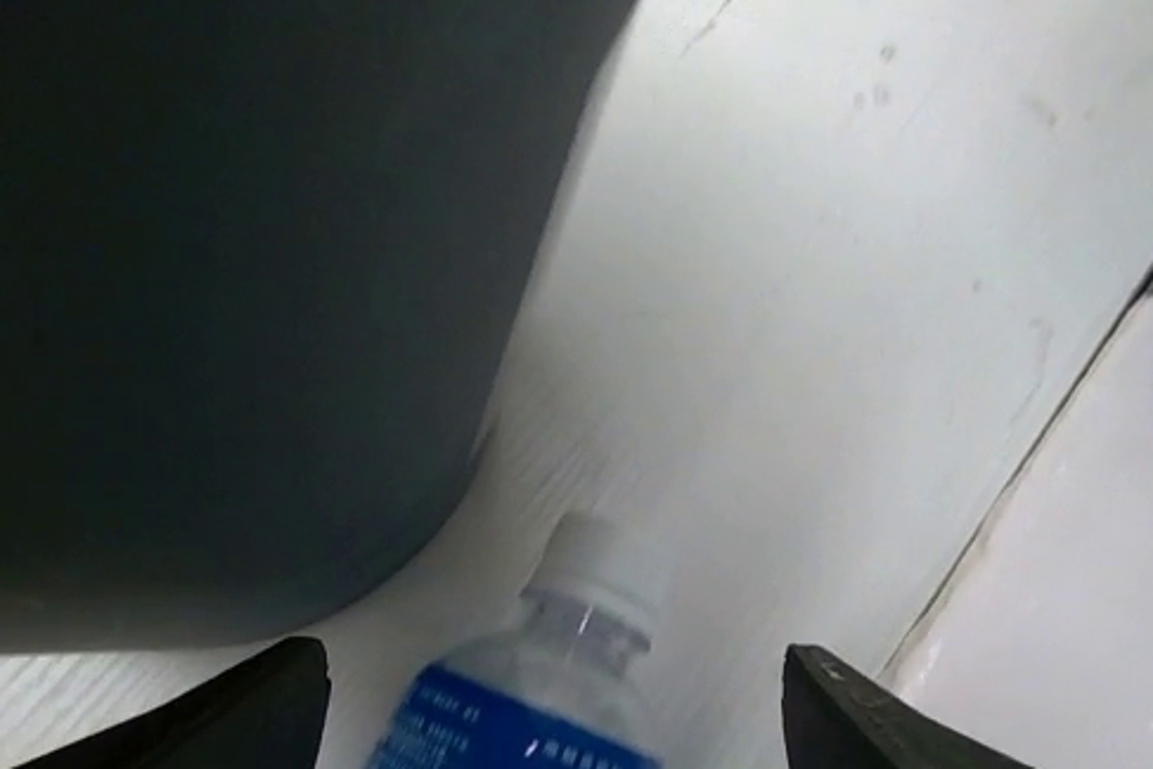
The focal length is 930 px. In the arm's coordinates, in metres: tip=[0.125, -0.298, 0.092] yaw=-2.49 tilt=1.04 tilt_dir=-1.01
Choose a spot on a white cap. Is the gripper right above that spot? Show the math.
White cap: pixel (600, 566)
Where the gripper would land: (507, 635)
Offset right in the image: about 0.023 m
Offset up in the image: about 0.017 m
Image right, in the arm's axes = (cos(yaw), sin(yaw)) = (cos(-2.49), sin(-2.49)) = (-0.795, -0.606)
Image up, in the arm's axes = (-sin(yaw), cos(yaw)) = (0.606, -0.795)
Move = offset right * image right + offset up * image up = 0.023 * (-0.795, -0.606) + 0.017 * (0.606, -0.795) = (-0.008, -0.027) m
New position = tip + move = (0.125, -0.298) + (-0.008, -0.027) = (0.117, -0.325) m
Length of the move = sqrt((-0.008)^2 + (-0.027)^2) = 0.028 m
Lined up (within 0.02 m)? 0.028 >= 0.02, so no
